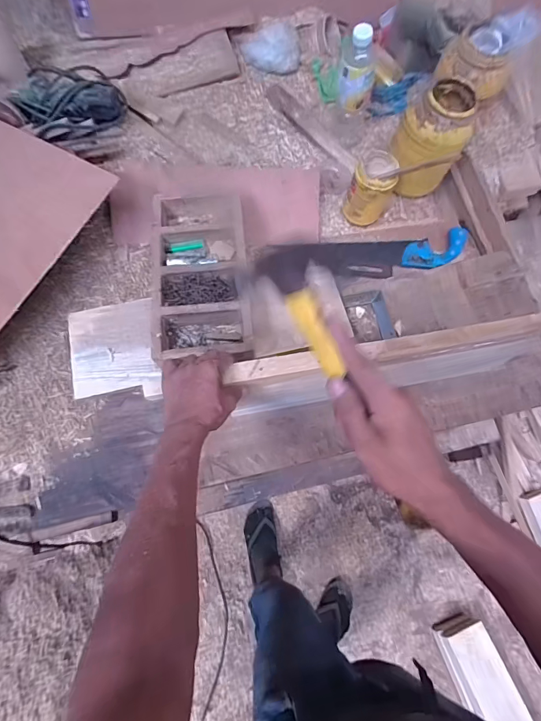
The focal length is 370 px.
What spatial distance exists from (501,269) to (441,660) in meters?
1.22

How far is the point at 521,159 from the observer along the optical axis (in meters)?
0.99

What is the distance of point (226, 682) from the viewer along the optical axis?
1.15 m

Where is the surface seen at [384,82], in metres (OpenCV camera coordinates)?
(0.280, -0.683, 0.924)

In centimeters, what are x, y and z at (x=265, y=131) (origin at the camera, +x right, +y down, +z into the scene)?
(-1.4, -56.2, 92.1)

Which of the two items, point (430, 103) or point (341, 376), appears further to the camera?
point (430, 103)

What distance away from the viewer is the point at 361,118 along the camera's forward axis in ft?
3.10

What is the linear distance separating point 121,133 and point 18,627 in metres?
1.13

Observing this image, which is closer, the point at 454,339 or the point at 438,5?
the point at 454,339

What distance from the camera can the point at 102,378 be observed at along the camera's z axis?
2.310ft

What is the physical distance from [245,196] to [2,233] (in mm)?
483

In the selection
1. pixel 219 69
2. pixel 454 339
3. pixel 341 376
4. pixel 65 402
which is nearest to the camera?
pixel 341 376

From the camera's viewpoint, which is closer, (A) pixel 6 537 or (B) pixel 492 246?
(A) pixel 6 537

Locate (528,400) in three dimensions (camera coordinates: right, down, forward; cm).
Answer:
(54.2, 8.5, 78.7)

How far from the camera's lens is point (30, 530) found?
2.146 feet

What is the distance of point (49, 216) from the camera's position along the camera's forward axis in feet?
2.27

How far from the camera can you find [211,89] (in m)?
0.91

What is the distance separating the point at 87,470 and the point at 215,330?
0.35 m

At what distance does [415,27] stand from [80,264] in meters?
0.92

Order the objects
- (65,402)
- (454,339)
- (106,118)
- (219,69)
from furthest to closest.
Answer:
1. (219,69)
2. (106,118)
3. (65,402)
4. (454,339)

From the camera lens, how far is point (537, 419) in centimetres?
132.9

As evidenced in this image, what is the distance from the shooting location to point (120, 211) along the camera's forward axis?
2.618 feet

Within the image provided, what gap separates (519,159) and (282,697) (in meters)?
1.28
